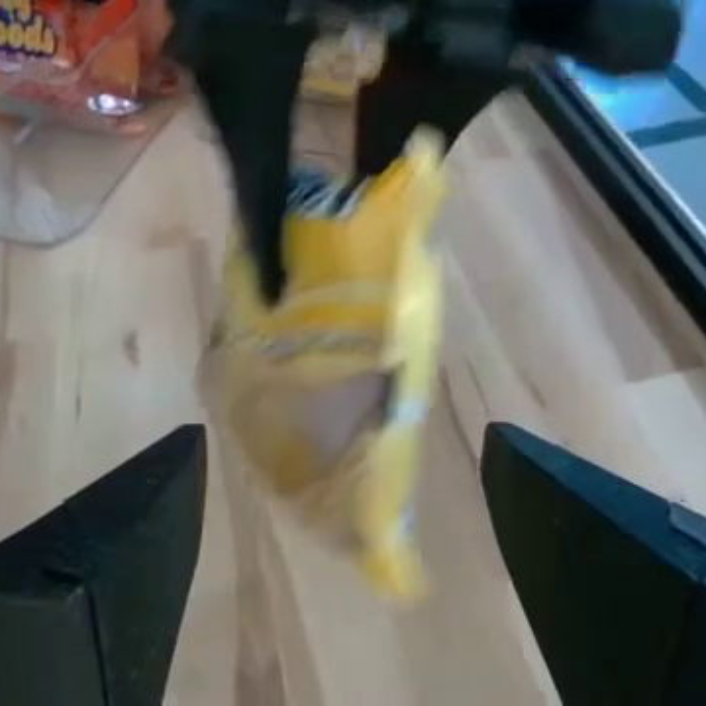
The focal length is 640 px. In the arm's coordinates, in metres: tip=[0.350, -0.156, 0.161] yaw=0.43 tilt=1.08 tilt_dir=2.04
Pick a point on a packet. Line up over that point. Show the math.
Packet: pixel (324, 359)
Where the gripper would land: (359, 694)
Gap right in the picture ≈ -0.007 m
Gap up in the picture ≈ 0.048 m
Picture right, in the arm's axes = (cos(yaw), sin(yaw)) = (cos(0.43), sin(0.43)) = (0.909, 0.417)
Picture up, in the arm's axes = (-sin(yaw), cos(yaw)) = (-0.417, 0.909)
Move = gap right × picture right + gap up × picture up = -0.007 × (0.909, 0.417) + 0.048 × (-0.417, 0.909) = (-0.026, 0.041) m
Goal = tip + move = (0.350, -0.156) + (-0.026, 0.041) = (0.324, -0.115) m
Distance to move = √((-0.026)² + 0.041²) = 0.049 m
Lined up before moving (within 0.02 m)? 0.049 ≥ 0.02, so no
